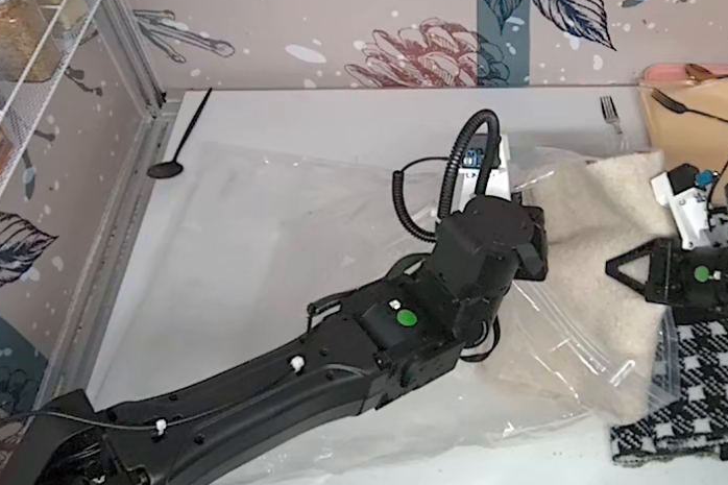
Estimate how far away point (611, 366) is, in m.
0.754
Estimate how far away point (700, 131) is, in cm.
117.5
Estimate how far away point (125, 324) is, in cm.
97.1
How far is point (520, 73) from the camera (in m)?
1.266
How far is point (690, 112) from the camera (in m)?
1.204
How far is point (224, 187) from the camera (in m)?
1.105
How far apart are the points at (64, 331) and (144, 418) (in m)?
0.681
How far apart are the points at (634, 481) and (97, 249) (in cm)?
81.1
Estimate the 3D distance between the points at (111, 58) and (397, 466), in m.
0.781
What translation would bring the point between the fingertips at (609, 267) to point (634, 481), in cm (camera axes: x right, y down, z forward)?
2.7, 23.9, -0.3
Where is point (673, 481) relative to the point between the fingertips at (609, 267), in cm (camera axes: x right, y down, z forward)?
7.0, 23.7, -0.7
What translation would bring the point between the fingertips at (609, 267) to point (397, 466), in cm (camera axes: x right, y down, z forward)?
-23.4, 21.0, -3.2
